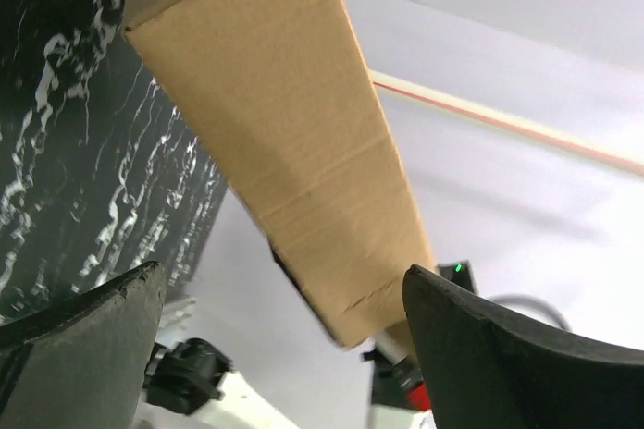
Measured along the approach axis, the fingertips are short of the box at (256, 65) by 4 cm.
